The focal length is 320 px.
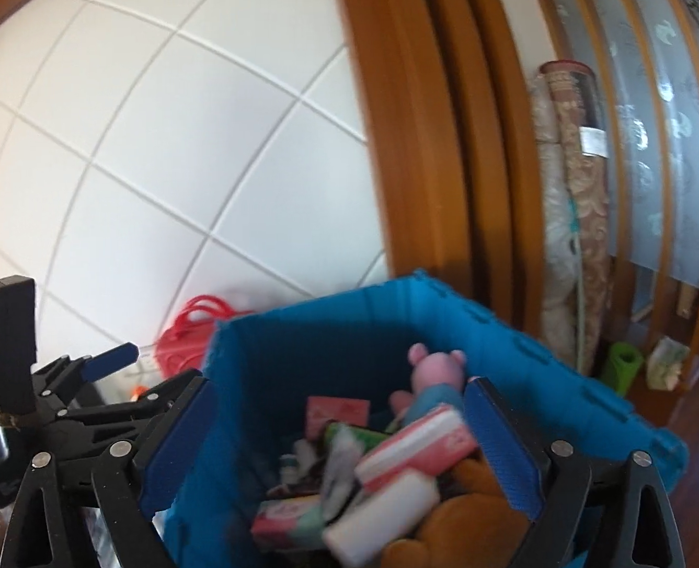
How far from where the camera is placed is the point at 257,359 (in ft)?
1.961

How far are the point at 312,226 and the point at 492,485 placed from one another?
0.723m

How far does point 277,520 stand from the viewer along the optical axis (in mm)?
290

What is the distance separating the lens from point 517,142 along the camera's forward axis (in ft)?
2.373

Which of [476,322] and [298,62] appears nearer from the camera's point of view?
[476,322]

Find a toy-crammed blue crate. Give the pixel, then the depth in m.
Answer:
[296,345], 0.609 m

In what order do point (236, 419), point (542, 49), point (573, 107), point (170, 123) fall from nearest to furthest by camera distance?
point (236, 419) → point (170, 123) → point (573, 107) → point (542, 49)

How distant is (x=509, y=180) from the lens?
2.539ft

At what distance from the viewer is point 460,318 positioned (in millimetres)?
470

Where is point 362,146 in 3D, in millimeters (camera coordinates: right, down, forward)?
(34, -363, 798)

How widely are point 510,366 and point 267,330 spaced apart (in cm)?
42.5

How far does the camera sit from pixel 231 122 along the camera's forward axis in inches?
27.61

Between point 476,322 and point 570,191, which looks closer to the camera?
point 476,322

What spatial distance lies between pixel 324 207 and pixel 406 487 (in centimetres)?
70.5

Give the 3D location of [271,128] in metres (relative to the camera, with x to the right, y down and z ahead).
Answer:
(-0.195, -0.393, 0.731)

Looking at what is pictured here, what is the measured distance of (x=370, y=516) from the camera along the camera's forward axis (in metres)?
0.216

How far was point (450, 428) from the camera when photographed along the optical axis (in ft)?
0.901

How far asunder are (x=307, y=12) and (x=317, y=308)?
2.585 feet
